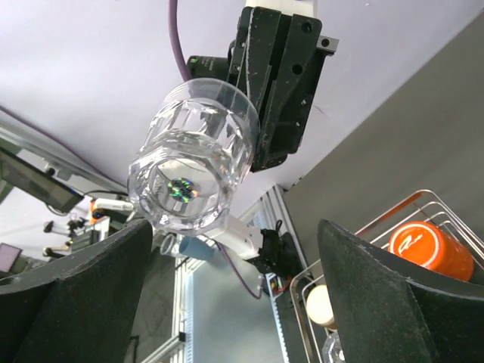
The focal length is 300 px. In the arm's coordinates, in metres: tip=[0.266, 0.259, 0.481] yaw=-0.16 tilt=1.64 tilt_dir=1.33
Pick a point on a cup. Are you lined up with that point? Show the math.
Cup: at (193, 162)
Where the gripper would land if lowered vertically: (234, 224)
Error right in the image ≈ 0.017 m (as if seen from straight overhead; perspective puts the point's pixel left of the landing spot)
Error up in the image ≈ 0.002 m
Image right, in the arm's axes = (cos(yaw), sin(yaw)) = (cos(-0.16), sin(-0.16)) = (0.987, -0.159)
Image up, in the arm's axes = (-sin(yaw), cos(yaw)) = (0.159, 0.987)
Move = error right · image right + error up · image up = 0.017 · (0.987, -0.159) + 0.002 · (0.159, 0.987) = (0.017, -0.001) m
New position = tip + move = (0.266, 0.259) + (0.017, -0.001) = (0.283, 0.258) m
Distance to move = √(0.017² + (-0.001)²) = 0.017 m
Lined up (within 0.02 m)? 0.017 < 0.02, so yes
